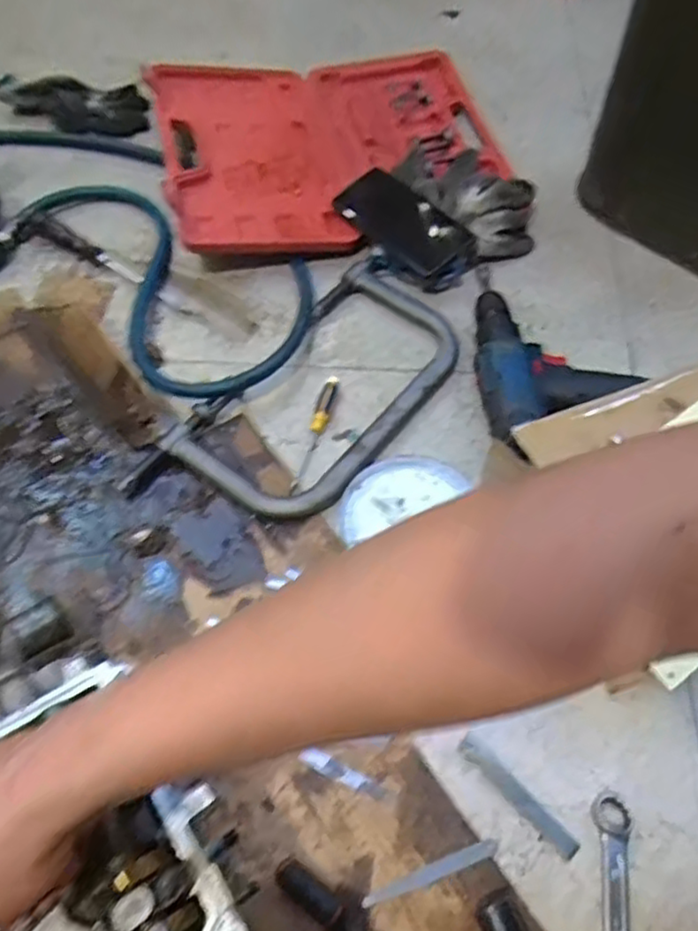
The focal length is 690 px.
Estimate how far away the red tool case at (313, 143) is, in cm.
83.2
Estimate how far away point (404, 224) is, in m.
0.75
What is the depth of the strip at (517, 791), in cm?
50.1
